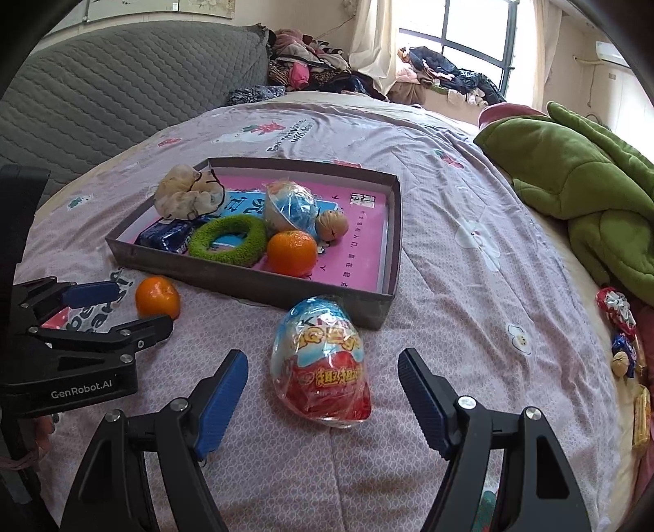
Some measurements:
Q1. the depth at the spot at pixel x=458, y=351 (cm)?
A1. About 16.6 centimeters

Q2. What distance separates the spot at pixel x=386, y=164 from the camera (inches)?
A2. About 15.8 inches

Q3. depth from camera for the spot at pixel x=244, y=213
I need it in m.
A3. About 0.271 meters

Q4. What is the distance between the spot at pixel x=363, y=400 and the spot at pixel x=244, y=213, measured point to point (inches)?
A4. About 9.4 inches

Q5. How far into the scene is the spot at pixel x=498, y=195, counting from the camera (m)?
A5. About 0.365 meters

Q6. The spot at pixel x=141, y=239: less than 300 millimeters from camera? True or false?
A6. True

